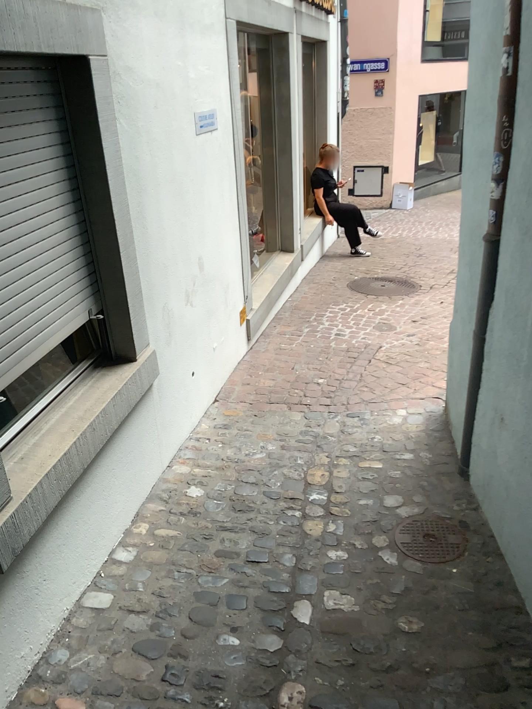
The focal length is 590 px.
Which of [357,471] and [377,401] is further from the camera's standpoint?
[377,401]

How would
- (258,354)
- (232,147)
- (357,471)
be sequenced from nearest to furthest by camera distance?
(357,471) → (232,147) → (258,354)

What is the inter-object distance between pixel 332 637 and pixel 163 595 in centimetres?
61

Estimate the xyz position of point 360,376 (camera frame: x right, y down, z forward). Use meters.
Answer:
(0.63, 0.20, 3.88)

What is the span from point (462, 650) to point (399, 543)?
539mm

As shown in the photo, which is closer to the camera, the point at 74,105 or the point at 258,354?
the point at 74,105

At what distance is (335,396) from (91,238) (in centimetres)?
191

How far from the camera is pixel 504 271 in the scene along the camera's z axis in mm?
2105

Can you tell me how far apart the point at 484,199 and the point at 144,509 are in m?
1.90

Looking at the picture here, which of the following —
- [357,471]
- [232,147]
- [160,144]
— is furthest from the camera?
[232,147]

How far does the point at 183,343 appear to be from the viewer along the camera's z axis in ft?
10.0

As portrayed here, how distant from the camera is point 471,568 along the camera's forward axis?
7.15ft

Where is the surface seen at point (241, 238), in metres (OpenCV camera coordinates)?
(-0.17, -0.76, 4.10)

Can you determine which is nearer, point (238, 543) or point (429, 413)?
point (238, 543)

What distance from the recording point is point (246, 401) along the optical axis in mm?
3600

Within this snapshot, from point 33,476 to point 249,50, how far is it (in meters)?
4.18

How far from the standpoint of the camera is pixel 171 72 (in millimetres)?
2740

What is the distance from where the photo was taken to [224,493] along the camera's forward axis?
2.71 meters

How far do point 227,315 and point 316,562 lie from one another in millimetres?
1971

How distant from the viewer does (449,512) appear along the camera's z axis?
2.49 m

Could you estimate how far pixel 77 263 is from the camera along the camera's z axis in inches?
86.1

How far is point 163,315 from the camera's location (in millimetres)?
2777

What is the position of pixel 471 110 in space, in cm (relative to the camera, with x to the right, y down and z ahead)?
(84, -96, 239)
